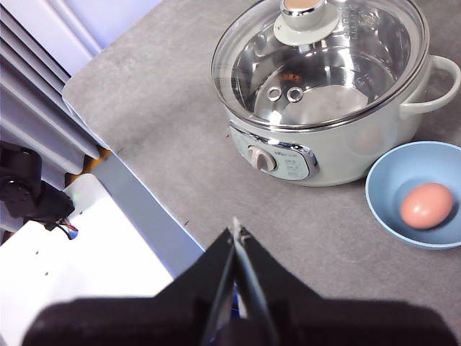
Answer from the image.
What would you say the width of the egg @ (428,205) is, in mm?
Around 56 mm, I'd say.
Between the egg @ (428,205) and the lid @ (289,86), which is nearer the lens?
The egg is closest.
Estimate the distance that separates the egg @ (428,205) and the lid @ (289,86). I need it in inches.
They're about 9.6 in apart.
